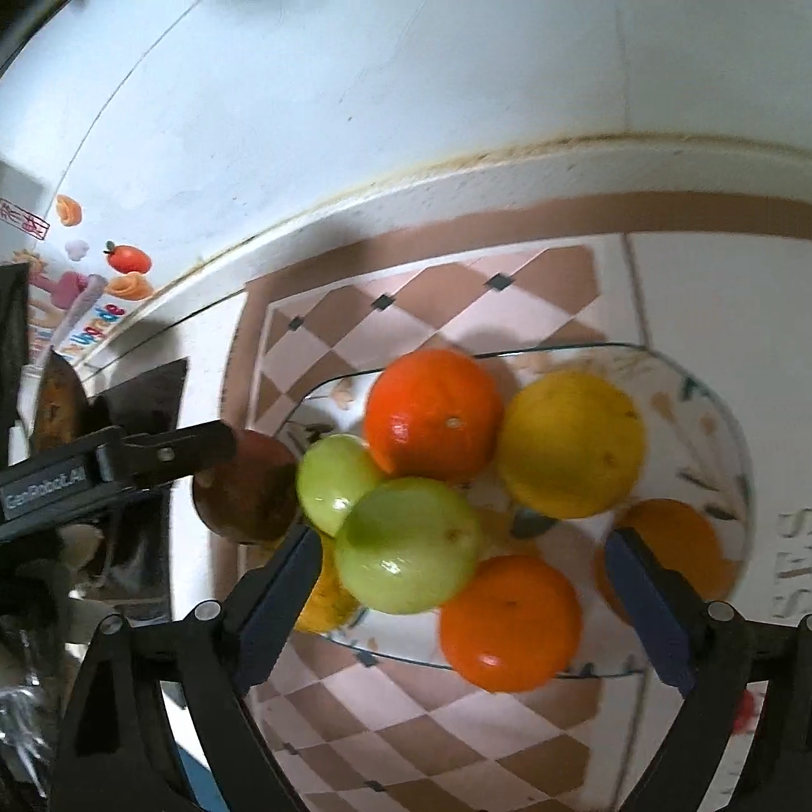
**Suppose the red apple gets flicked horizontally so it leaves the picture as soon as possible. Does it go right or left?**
left

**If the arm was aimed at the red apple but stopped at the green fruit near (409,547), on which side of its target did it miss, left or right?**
right

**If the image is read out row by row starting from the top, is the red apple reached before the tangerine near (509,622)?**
yes

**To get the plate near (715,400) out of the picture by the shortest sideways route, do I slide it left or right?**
right

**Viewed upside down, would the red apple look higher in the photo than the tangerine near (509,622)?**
no

